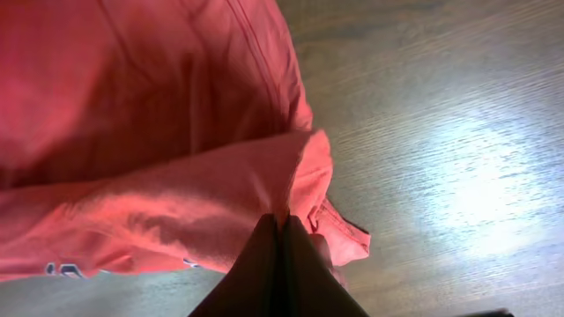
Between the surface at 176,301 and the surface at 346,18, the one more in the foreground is the surface at 346,18.
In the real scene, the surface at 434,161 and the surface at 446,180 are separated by 2 cm, point to point.
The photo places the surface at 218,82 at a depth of 24 cm.
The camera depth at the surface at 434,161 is 25 cm.
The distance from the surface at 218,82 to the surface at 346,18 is 11 cm.
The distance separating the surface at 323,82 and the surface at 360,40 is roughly 4 cm.
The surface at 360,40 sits 22 cm from the camera.
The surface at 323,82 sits 23 cm from the camera.
